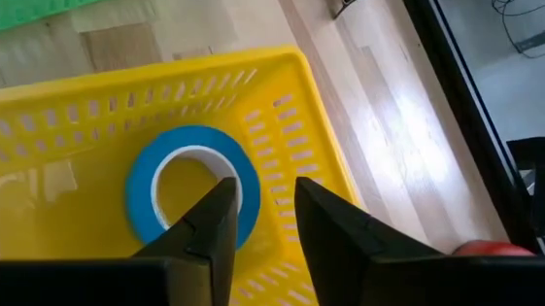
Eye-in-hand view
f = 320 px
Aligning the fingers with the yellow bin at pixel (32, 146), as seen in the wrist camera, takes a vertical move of 0.9 centimetres up.
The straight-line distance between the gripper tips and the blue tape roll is 5.1 centimetres.
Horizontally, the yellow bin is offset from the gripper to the left.
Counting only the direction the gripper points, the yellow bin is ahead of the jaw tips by 1.9 centimetres.
